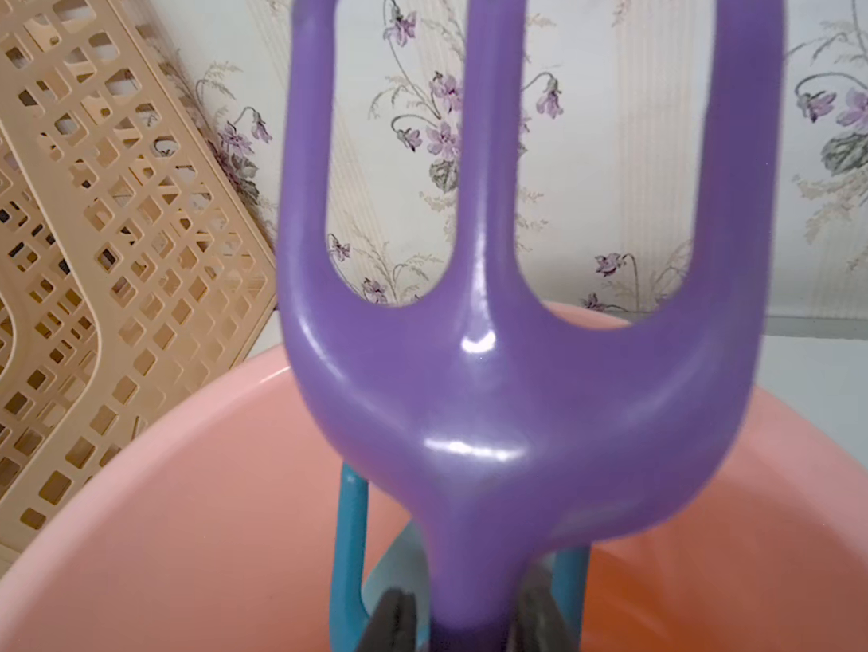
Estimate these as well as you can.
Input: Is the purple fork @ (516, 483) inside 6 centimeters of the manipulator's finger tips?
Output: yes
